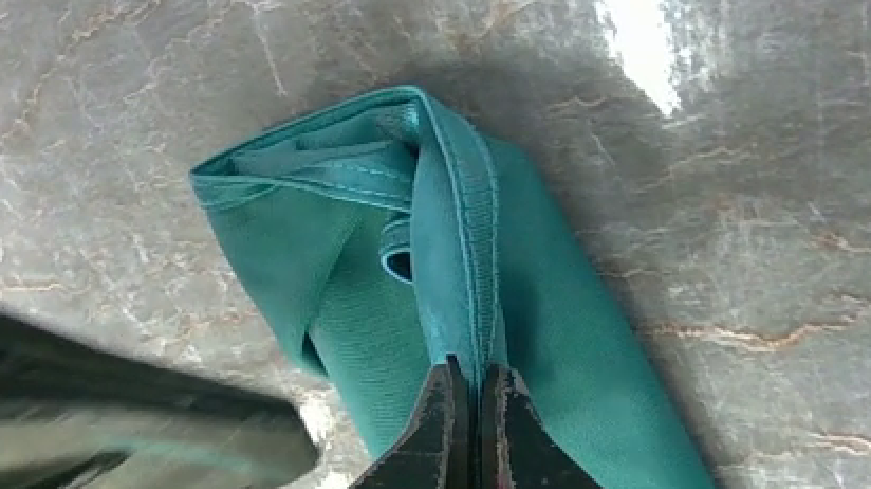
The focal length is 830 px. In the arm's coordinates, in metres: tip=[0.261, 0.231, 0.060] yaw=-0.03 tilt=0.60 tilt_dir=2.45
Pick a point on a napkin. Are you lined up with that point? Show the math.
Napkin: pixel (546, 320)
Where the gripper would land if it went straight down: (565, 287)
Offset right in the picture ≈ -0.003 m
Offset up in the picture ≈ -0.008 m
Picture right, in the arm's axes = (cos(yaw), sin(yaw)) = (cos(-0.03), sin(-0.03)) = (1.000, -0.030)
Picture up, in the arm's axes = (-sin(yaw), cos(yaw)) = (0.030, 1.000)
Move = offset right × picture right + offset up × picture up = -0.003 × (1.000, -0.030) + (-0.008) × (0.030, 1.000) = (-0.003, -0.008) m
Goal = tip + move = (0.261, 0.231) + (-0.003, -0.008) = (0.258, 0.223) m
Distance to move = √((-0.003)² + (-0.008)²) = 0.009 m
Lined up (within 0.02 m)? 0.009 < 0.02, so yes
